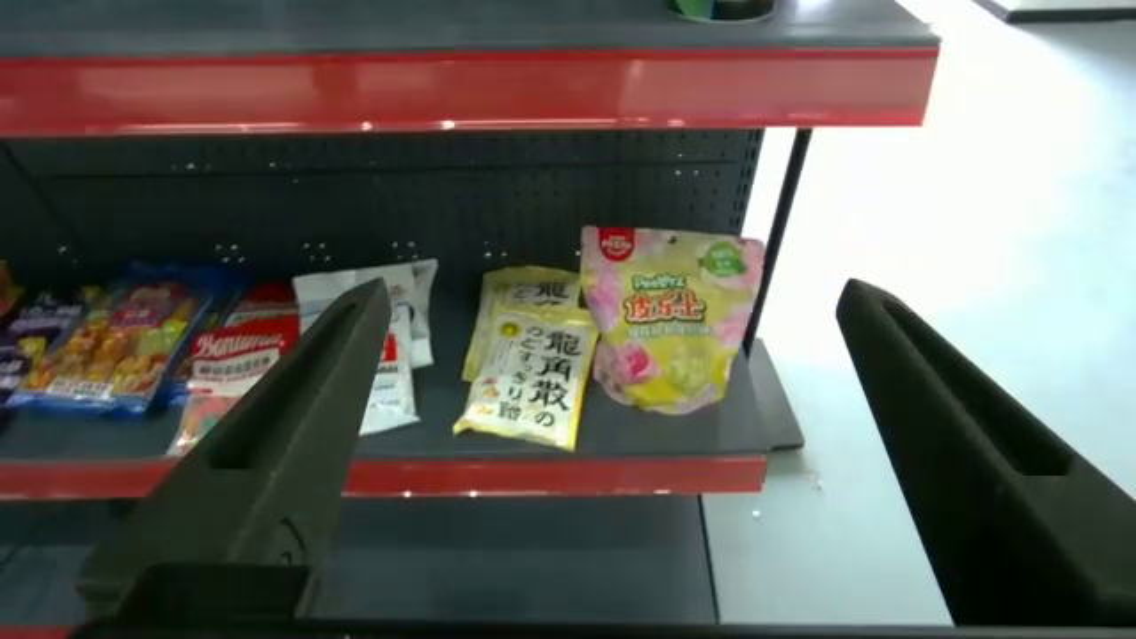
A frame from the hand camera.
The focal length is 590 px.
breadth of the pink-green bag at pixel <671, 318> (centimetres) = 15.0
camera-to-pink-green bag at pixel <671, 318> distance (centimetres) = 57.4
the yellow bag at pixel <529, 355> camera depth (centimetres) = 67.0
